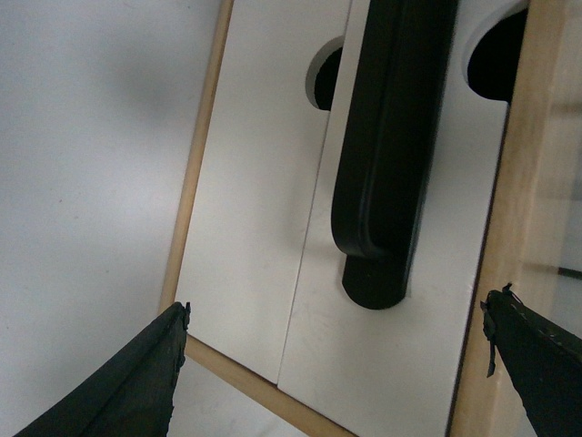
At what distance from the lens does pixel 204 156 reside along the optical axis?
254 mm

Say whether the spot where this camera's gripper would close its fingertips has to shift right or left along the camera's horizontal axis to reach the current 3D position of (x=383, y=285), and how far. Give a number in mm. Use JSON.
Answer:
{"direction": "right", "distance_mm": 30}

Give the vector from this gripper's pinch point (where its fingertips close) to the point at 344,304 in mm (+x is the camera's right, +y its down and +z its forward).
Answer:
(16, 14, 62)

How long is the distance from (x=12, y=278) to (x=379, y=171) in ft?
0.67

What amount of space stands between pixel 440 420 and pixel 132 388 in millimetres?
109

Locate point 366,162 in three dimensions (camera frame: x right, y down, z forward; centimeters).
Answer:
(2.6, -2.1, 12.6)

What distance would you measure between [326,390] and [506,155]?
12.1cm

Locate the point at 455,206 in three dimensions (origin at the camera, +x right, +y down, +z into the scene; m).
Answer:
(0.062, -0.006, 0.138)

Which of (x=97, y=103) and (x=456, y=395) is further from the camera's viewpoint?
(x=97, y=103)

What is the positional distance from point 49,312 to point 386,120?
0.709 ft

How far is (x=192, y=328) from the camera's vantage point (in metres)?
0.24

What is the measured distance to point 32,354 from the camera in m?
0.21

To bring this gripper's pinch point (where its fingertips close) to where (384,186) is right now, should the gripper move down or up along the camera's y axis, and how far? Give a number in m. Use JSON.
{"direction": "up", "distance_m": 0.036}

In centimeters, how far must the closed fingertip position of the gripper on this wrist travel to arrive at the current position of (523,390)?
5.3

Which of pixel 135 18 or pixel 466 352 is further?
pixel 135 18

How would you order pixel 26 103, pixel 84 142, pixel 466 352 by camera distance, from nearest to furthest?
pixel 466 352
pixel 26 103
pixel 84 142

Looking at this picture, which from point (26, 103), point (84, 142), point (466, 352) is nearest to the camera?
point (466, 352)

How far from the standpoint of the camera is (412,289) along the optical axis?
5.65 inches

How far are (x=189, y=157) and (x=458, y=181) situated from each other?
0.19 m

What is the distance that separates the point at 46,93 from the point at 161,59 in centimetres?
7.7

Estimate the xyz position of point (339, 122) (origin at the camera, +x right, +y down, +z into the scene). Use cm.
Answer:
(2.3, -4.9, 17.6)

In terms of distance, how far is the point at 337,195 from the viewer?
133 millimetres

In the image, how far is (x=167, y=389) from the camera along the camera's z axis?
8.7 cm

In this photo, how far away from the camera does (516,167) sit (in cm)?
12.5

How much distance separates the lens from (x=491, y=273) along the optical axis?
0.13 metres

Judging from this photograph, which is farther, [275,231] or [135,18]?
[135,18]

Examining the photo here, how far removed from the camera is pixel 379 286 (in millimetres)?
149
